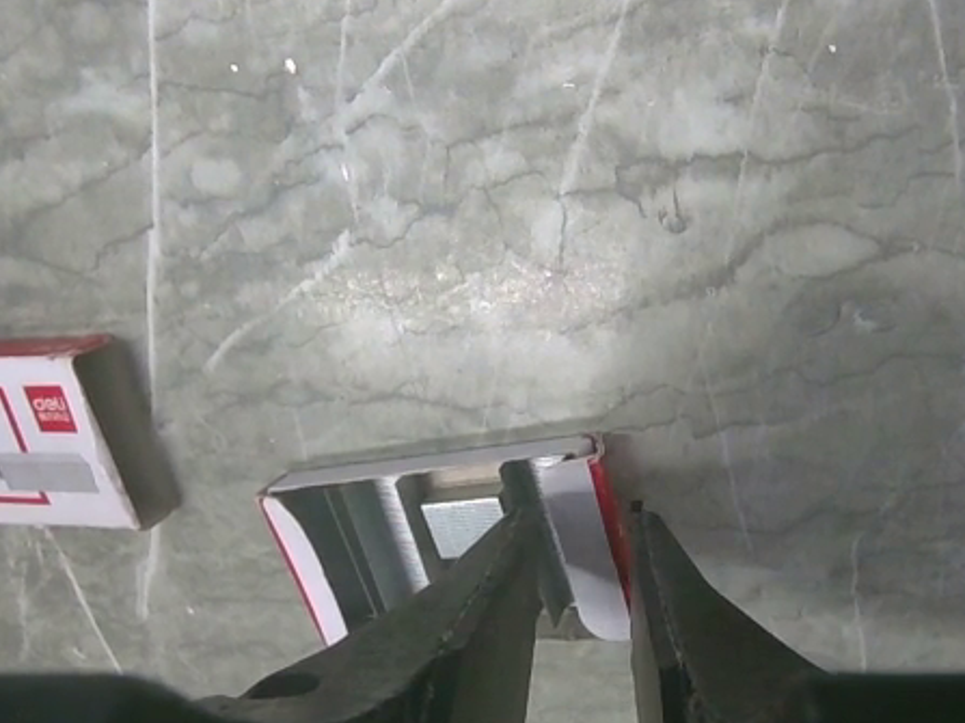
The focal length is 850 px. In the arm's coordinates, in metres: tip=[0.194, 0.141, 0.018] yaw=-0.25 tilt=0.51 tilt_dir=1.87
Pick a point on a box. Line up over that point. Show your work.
Box: at (26, 430)
Where the gripper would land: (582, 524)
Error right in the image ≈ -0.115 m
Error up in the image ≈ 0.007 m
Image right, in the arm's axes = (cos(yaw), sin(yaw)) = (cos(-0.25), sin(-0.25)) = (0.969, -0.247)
Image up, in the arm's axes = (-sin(yaw), cos(yaw)) = (0.247, 0.969)
Move = error right × image right + error up × image up = -0.115 × (0.969, -0.247) + 0.007 × (0.247, 0.969) = (-0.110, 0.035) m
Goal = tip + move = (0.194, 0.141) + (-0.110, 0.035) = (0.084, 0.176) m
Distance to move = √((-0.110)² + 0.035²) = 0.115 m
Lined up before moving (within 0.02 m)? 0.115 ≥ 0.02, so no
